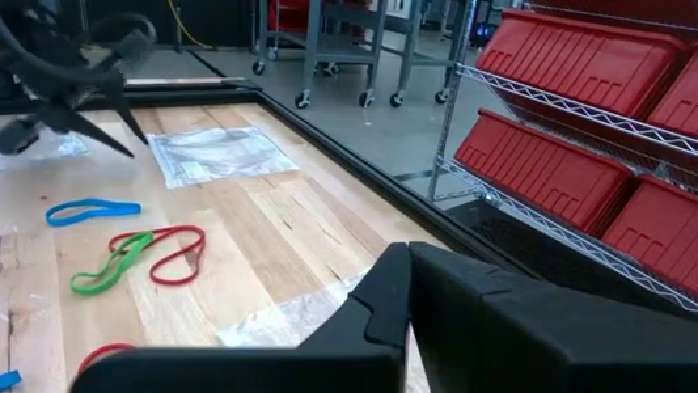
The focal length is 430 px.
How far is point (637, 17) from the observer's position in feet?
3.443

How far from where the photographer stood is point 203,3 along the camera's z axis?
174.09 inches

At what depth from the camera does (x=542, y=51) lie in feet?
3.954

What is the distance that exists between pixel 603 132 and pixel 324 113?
7.845ft

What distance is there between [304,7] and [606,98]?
4471mm

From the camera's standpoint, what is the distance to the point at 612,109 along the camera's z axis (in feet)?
3.318

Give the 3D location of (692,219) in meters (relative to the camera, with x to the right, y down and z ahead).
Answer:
(0.801, 0.054, 0.953)

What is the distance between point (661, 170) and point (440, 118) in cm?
258.2

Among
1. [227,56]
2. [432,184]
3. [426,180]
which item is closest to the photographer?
[432,184]

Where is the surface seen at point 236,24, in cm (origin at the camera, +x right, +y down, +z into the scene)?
(-123.9, -189.8, 465.0)

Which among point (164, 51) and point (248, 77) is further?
point (164, 51)

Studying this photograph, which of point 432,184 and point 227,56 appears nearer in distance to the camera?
point 432,184

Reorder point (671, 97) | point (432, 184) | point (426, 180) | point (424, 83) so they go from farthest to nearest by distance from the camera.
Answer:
point (424, 83)
point (426, 180)
point (432, 184)
point (671, 97)

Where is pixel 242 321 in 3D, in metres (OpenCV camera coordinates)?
(-0.075, 0.088, 0.303)

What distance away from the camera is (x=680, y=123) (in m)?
0.899

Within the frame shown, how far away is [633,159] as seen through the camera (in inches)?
44.76

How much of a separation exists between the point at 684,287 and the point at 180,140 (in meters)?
1.085

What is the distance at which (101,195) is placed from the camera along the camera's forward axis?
0.427 metres

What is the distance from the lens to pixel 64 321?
0.933ft

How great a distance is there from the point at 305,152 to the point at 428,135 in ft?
8.704

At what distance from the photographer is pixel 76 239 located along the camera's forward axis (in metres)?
0.361

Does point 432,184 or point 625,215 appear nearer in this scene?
point 625,215

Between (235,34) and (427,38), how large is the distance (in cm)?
217.1
